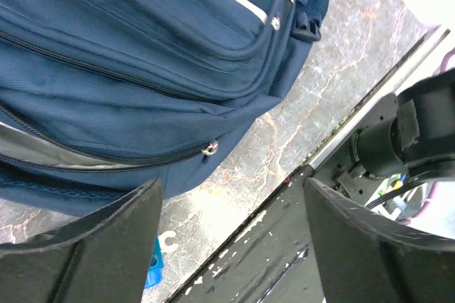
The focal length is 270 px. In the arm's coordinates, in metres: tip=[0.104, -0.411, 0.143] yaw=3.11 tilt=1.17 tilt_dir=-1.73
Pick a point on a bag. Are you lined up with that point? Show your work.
Bag: pixel (122, 88)
Going straight down, the gripper lands at: (194, 205)
Gap right in the picture ≈ -0.065 m
Gap up in the picture ≈ 0.065 m
Picture right, in the arm's axes = (cos(yaw), sin(yaw)) = (cos(3.11), sin(3.11)) = (-1.000, 0.032)
Picture up, in the arm's axes = (-sin(yaw), cos(yaw)) = (-0.032, -1.000)
Move = gap right × picture right + gap up × picture up = -0.065 × (-1.000, 0.032) + 0.065 × (-0.032, -1.000) = (0.063, -0.067) m
Target = tip + move = (0.104, -0.411) + (0.063, -0.067) = (0.167, -0.478) m
Distance to move = √(0.063² + (-0.067)²) = 0.092 m
Lined up (within 0.02 m)? 0.092 ≥ 0.02, so no
